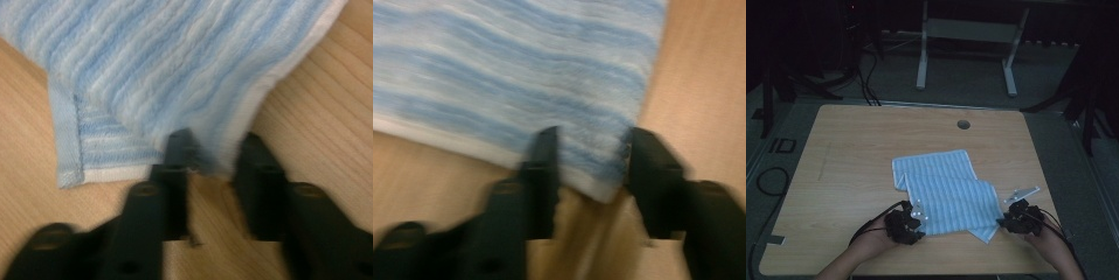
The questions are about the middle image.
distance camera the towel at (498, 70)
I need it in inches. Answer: 4.3
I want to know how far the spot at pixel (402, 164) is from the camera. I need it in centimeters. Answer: 10.8
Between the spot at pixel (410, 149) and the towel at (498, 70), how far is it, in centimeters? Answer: 4.8
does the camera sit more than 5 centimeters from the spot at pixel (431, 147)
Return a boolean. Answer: true
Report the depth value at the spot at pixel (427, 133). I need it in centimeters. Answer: 10.6
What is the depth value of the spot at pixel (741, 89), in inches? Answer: 4.7
